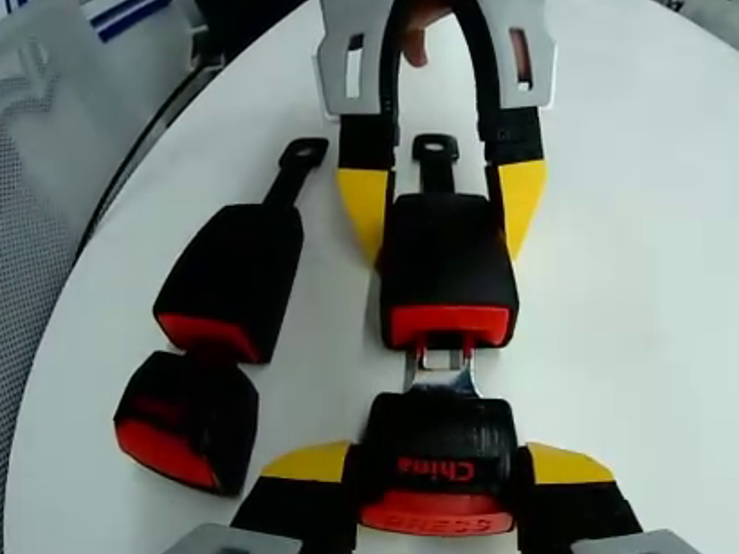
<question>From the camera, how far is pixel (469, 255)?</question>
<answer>It's 0.145 metres away.</answer>
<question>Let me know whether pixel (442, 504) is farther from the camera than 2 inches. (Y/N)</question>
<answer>Y.</answer>
